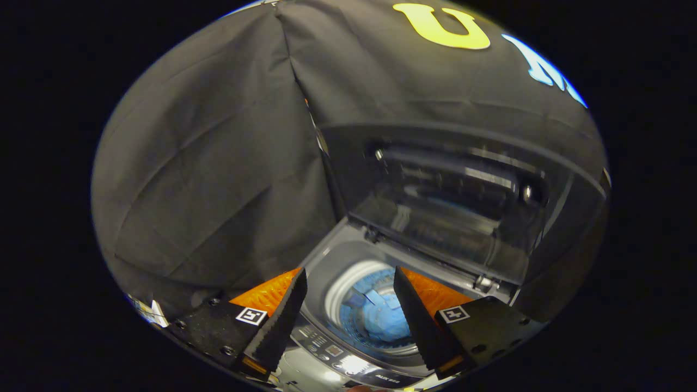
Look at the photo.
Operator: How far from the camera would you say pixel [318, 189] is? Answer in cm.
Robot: 76.2 cm
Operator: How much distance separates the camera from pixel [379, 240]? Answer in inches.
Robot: 13.3 in
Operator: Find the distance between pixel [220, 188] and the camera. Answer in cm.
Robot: 49.4 cm
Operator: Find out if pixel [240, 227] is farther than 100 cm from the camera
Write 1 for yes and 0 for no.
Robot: 0
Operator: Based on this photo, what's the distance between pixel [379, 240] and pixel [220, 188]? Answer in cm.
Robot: 55.4 cm
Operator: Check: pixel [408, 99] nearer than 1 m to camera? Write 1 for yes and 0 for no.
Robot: 1
